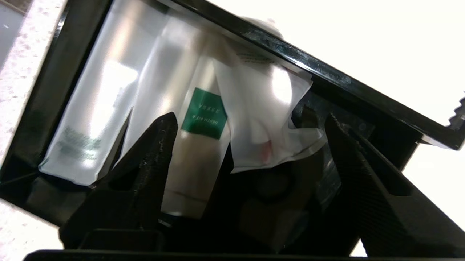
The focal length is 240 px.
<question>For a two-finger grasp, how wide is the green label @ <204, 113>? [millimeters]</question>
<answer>25 millimeters</answer>
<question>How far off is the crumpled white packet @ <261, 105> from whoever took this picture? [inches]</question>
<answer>5.5 inches</answer>
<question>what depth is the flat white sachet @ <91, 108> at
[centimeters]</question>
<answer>15.1 centimeters</answer>
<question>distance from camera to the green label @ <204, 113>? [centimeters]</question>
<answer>15.0 centimeters</answer>
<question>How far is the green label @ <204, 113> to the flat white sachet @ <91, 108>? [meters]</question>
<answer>0.073 meters</answer>
